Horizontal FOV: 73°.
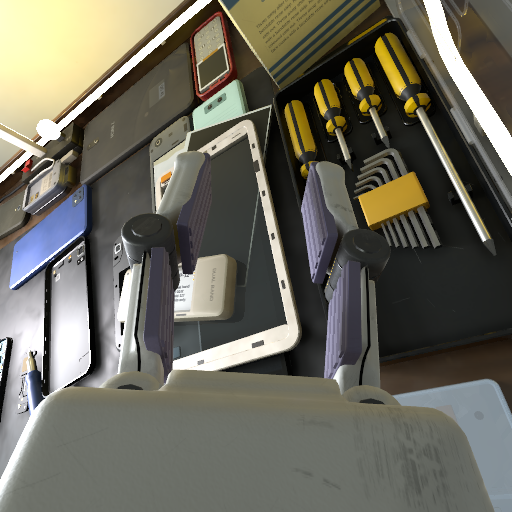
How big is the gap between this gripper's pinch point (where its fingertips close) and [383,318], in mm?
105

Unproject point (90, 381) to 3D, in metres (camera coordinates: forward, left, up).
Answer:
(0.310, 0.149, -0.113)

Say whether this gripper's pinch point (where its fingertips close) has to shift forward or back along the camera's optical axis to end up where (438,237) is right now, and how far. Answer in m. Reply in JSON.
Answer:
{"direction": "forward", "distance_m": 0.048}

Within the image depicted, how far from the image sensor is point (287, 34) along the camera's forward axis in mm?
255

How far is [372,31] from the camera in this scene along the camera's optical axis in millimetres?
236

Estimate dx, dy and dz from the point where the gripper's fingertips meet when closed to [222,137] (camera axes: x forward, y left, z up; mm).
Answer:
(154, 29, 79)

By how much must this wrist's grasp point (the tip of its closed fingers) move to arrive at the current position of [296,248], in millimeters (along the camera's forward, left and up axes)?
(100, -27, -16)

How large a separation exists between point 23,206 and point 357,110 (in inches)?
17.99

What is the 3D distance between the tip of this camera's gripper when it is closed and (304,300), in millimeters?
103

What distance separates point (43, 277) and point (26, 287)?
0.04m

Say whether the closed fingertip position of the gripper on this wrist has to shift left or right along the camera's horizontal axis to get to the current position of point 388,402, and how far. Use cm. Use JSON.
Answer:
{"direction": "right", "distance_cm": 2.6}

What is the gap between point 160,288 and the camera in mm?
87

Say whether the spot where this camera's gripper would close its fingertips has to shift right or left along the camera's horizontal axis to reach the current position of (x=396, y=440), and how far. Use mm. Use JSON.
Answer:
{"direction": "right", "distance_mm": 21}

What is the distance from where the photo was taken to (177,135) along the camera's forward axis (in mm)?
339

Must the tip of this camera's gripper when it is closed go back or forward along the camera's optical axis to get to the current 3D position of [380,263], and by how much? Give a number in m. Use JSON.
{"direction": "back", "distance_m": 0.035}

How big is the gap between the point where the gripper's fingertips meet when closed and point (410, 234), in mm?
102

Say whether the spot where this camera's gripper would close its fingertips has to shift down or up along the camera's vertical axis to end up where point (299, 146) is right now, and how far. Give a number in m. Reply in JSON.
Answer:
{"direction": "up", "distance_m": 0.056}

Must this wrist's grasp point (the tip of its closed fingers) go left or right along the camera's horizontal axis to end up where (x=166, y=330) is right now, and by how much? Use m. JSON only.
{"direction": "left", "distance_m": 0.023}

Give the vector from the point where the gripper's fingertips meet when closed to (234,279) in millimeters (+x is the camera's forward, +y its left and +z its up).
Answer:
(101, 15, -37)

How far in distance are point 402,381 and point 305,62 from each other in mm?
246
